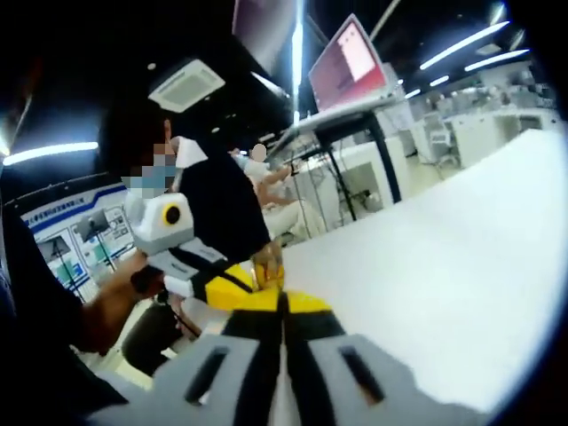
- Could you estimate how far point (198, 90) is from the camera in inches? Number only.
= 88.5
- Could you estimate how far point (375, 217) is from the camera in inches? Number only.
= 10.3
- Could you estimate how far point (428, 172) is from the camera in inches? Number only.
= 92.4
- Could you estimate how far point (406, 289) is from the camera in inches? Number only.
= 4.6
